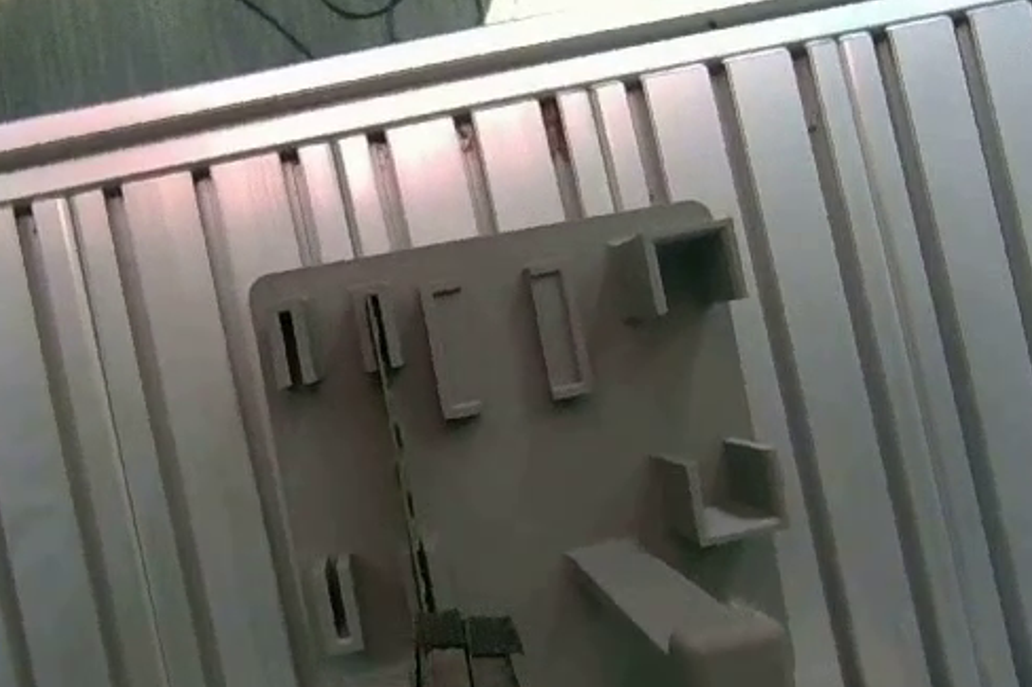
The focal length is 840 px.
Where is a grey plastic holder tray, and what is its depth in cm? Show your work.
Pixel: (593, 485)
Edge pixels: (281, 530), (773, 456)
Apparent size = √((773 − 281)² + (530 − 456)²) = 498 px
Physical size ≈ 20.5 cm
Distance from the camera = focal length × physical size / apparent size = 840 × 20.5 / 498 = 34.6 cm
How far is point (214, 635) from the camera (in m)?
0.364
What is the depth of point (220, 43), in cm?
121.2
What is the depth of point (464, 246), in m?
0.366
